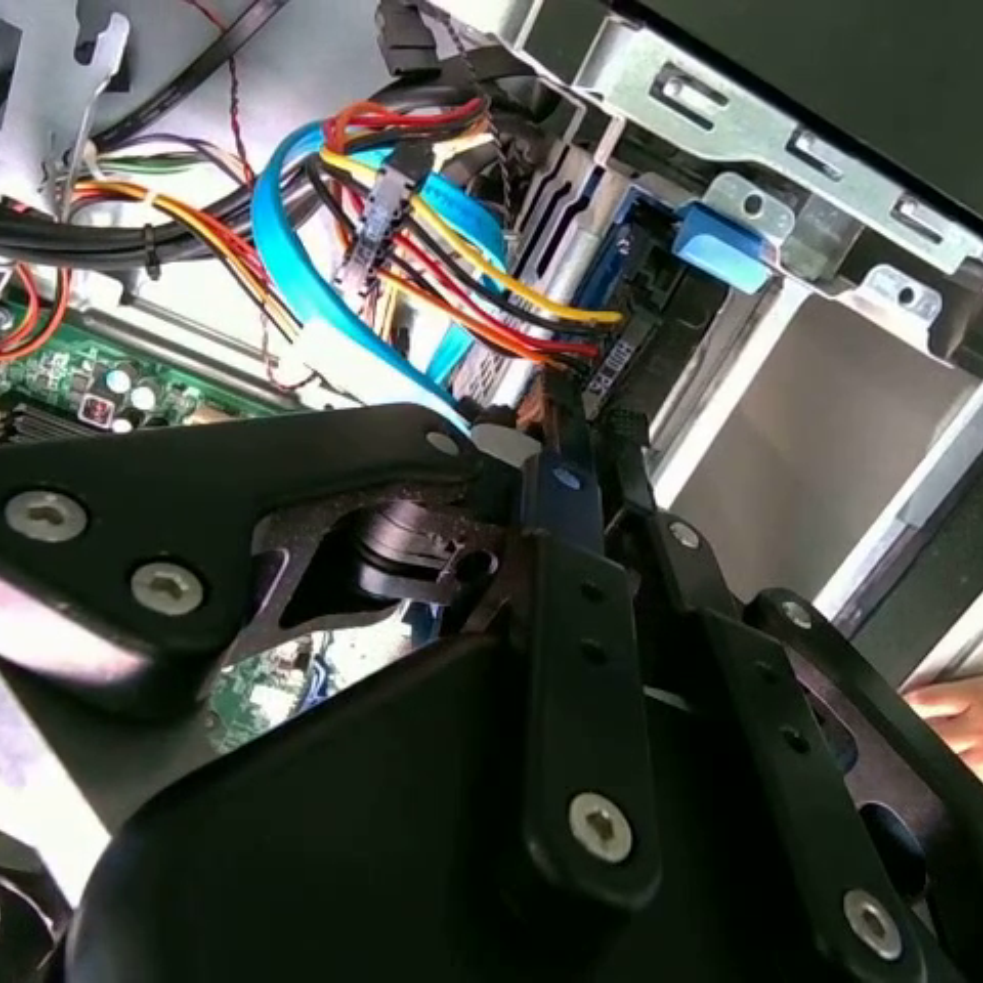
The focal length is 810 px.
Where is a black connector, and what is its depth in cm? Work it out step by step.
Pixel: (406, 46)
Endpoints: (379, 41), (434, 35)
Span in the image = √((434 - 379)² + (41 - 35)²) = 55 px
Actual span ≈ 1.4 cm
Depth = focal length · actual span / span in the image = 810 · 1.4 / 55 = 20.6 cm
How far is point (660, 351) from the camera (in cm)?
16.1
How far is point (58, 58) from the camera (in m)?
0.209
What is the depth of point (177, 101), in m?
0.264
